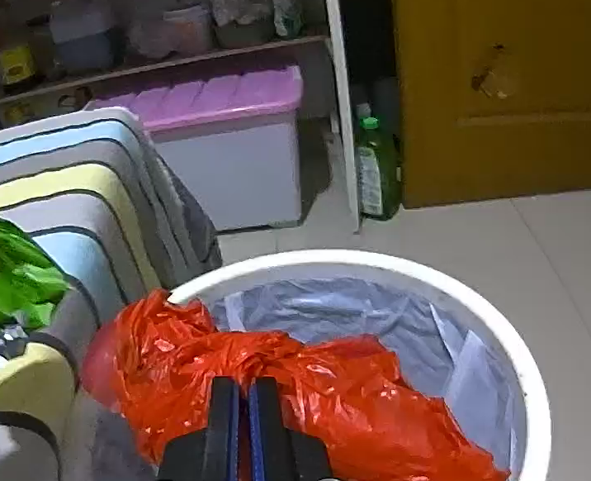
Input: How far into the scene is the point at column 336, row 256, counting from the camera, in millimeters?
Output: The z-distance from the camera to the point at column 336, row 256 is 333 mm.
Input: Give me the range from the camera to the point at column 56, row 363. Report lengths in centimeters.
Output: The depth of the point at column 56, row 363 is 22.7 cm.
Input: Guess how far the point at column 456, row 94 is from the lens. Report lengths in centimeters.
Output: The point at column 456, row 94 sits 105.6 cm from the camera.
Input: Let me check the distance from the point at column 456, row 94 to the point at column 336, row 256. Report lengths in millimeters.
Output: In the real scene, the point at column 456, row 94 and the point at column 336, row 256 are separated by 863 mm, point to point.
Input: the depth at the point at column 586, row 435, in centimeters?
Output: The point at column 586, row 435 lies at roughly 68.4 cm from the camera.
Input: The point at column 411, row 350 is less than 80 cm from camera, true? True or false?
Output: True
